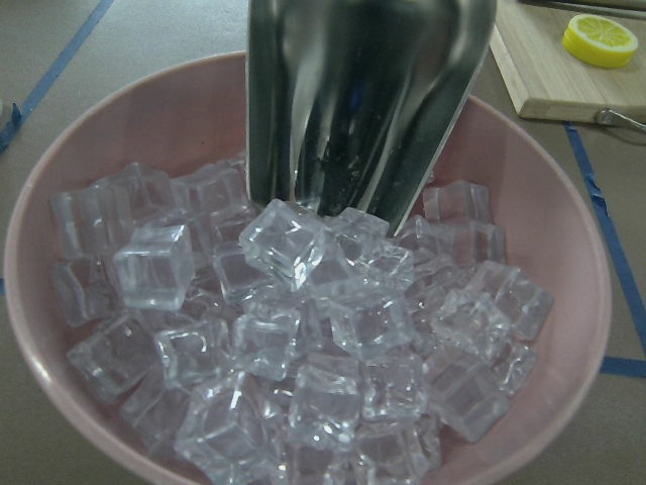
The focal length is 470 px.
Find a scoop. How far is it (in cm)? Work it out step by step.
Location: (363, 101)
Opposite edges: (246, 117), (458, 117)
Apparent size = 458 - 246 = 212 px
Actual size ~ 9.5 cm
Depth = focal length * actual size / apparent size = 470 * 9.5 / 212 = 21.1 cm
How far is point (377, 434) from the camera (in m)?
0.16
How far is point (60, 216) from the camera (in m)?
0.17
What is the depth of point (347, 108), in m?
0.21
